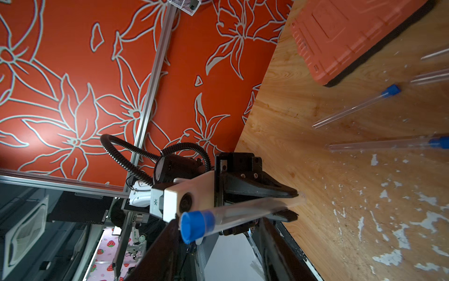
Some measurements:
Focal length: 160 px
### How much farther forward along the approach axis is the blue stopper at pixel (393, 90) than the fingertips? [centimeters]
Looks like 21.5 cm.

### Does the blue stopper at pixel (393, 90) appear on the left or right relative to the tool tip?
Right, no doubt.

